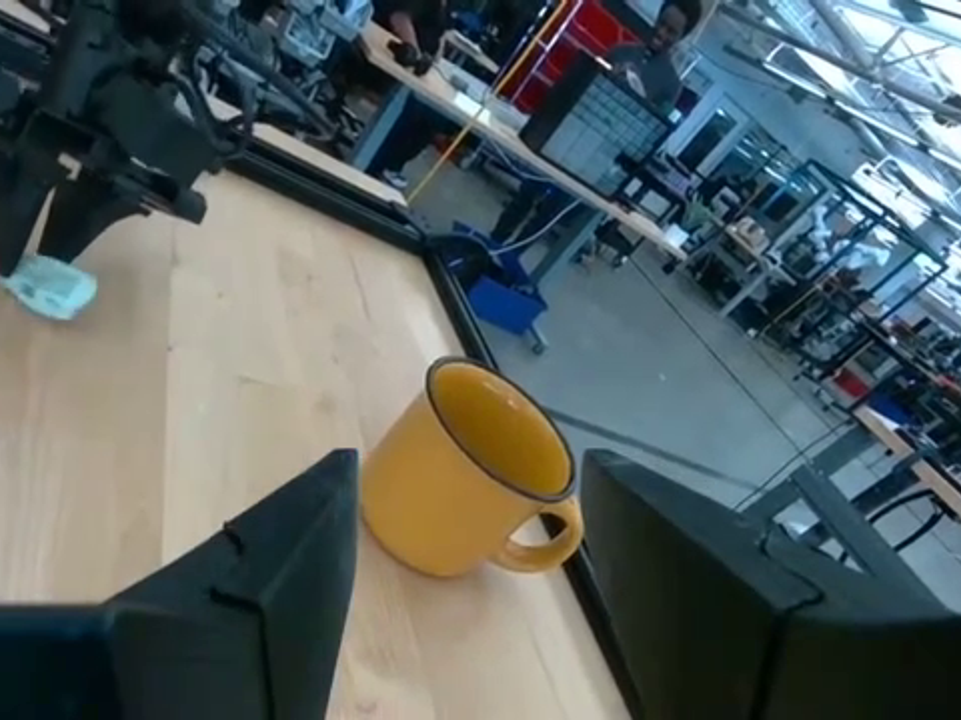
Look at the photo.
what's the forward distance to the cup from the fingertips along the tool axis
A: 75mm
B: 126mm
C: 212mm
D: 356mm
C

